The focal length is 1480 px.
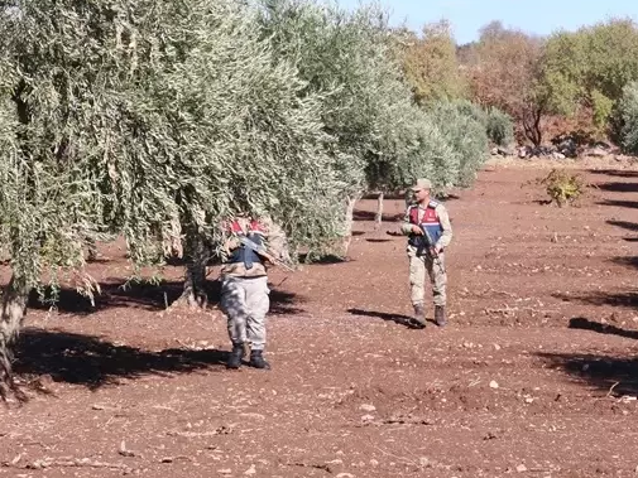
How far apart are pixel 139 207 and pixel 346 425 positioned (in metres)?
2.80

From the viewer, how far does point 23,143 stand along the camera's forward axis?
44.8 feet

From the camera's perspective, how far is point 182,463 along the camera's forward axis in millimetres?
11880

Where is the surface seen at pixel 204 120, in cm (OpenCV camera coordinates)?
(-109, -113, 1407)

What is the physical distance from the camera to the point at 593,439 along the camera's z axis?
12.4 metres

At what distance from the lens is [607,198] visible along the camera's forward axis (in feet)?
203

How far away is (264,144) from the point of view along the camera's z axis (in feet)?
51.0

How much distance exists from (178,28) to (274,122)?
80.6 inches

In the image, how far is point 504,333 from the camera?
19532 mm

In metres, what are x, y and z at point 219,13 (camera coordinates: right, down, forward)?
(-1.01, -2.30, 15.03)

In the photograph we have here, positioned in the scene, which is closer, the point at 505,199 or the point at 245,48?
the point at 245,48

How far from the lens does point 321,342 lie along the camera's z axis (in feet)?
62.7

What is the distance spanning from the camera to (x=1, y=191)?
43.6 ft

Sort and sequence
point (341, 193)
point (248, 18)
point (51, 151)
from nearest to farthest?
point (51, 151) → point (248, 18) → point (341, 193)

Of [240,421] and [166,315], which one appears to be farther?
[166,315]

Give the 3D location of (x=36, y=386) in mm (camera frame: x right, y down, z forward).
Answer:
(-2916, 1523, 15547)

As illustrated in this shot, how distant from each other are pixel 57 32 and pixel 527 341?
26.0 feet

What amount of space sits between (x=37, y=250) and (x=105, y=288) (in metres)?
14.0

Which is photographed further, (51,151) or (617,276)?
(617,276)

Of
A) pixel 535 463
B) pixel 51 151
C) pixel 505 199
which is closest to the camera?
pixel 535 463

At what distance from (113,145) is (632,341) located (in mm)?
8123

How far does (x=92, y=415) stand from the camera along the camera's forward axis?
560 inches

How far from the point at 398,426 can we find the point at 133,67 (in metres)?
4.09
